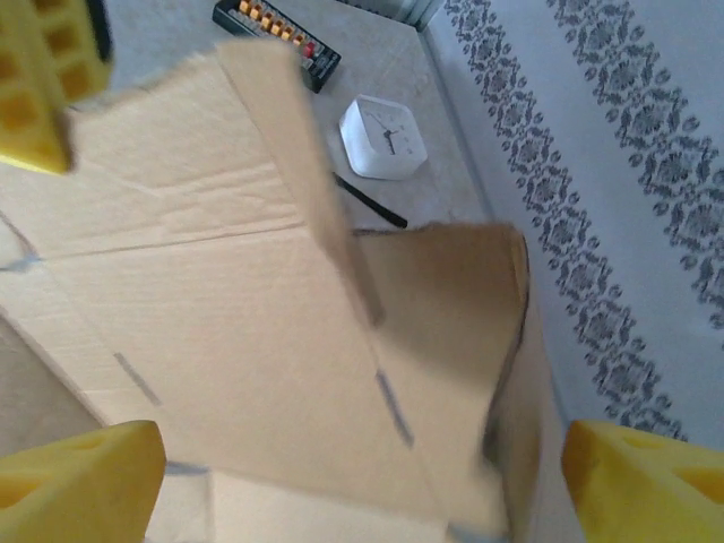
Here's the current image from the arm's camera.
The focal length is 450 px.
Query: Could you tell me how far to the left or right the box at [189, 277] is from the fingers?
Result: Probably 0.058 m left.
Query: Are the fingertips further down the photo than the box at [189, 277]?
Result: Yes.
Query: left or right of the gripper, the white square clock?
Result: Should be right.
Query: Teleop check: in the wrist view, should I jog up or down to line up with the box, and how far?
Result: Estimate: 0.008 m up.
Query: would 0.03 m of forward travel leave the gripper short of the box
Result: yes
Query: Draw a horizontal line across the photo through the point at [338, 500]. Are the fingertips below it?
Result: No.
